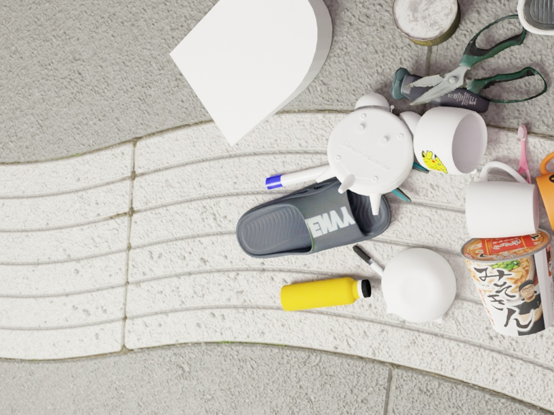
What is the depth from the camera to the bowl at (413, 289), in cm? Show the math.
Edge pixels: (381, 285), (456, 285)
Physical size parallel to the image plane ≈ 11.4 cm
Apparent size = 456 - 381 = 75 px
Focal length ≈ 620 px
Depth = focal length * physical size / apparent size = 620 * 11.4 / 75 = 94.2 cm
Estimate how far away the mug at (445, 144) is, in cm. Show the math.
Edge pixels: (413, 140), (487, 140)
Physical size parallel to the image plane ≈ 10.6 cm
Apparent size = 487 - 413 = 74 px
Depth = focal length * physical size / apparent size = 620 * 10.6 / 74 = 88.8 cm
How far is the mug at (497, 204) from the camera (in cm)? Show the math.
Edge pixels: (498, 161), (498, 238)
Physical size parallel to the image plane ≈ 10.9 cm
Apparent size = 238 - 161 = 77 px
Depth = focal length * physical size / apparent size = 620 * 10.9 / 77 = 87.8 cm
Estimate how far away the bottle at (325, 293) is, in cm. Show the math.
Edge pixels: (280, 299), (371, 287)
Physical size parallel to the image plane ≈ 14.7 cm
Apparent size = sqrt((371 - 280)^2 + (299 - 287)^2) = 92 px
Depth = focal length * physical size / apparent size = 620 * 14.7 / 92 = 99.1 cm
